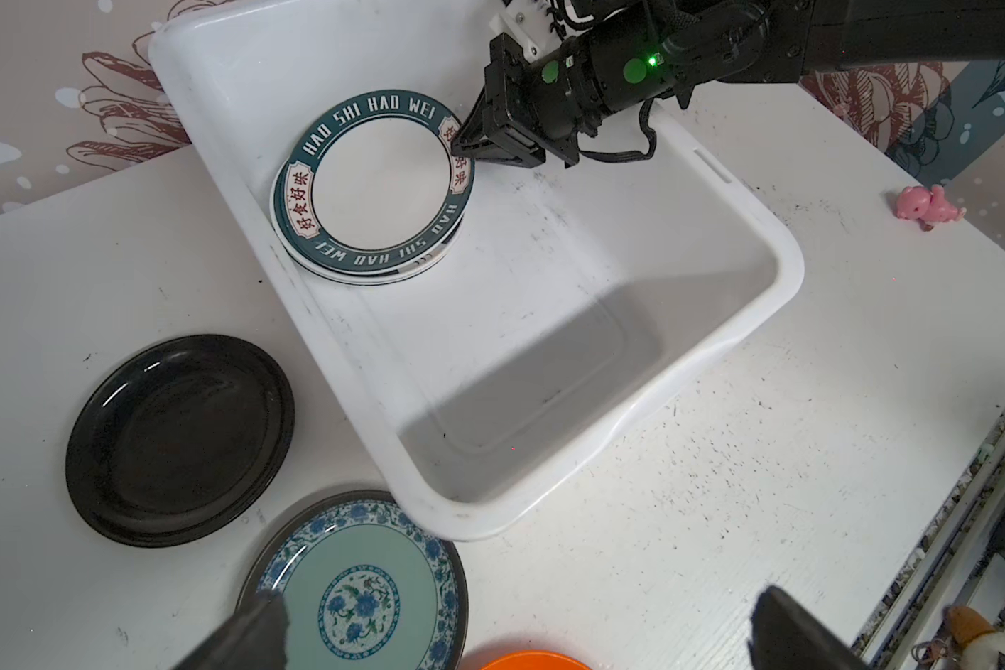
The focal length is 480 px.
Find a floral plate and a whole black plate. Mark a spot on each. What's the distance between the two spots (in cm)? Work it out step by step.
Floral plate: at (366, 578), depth ≈ 34.1 cm
Whole black plate: at (182, 433), depth ≈ 36.3 cm
Offset in the image plane ≈ 17.4 cm
Depth offset = 36.3 − 34.1 = 2.2 cm
Total distance = √(offset in the image plane² + depth offset²) = √(17.4² + 2.2²) = 17.5 cm
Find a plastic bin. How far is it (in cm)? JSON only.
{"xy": [608, 273], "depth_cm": 48.3}
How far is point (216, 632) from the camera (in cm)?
7.9
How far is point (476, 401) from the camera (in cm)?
41.1
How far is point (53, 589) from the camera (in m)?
0.318
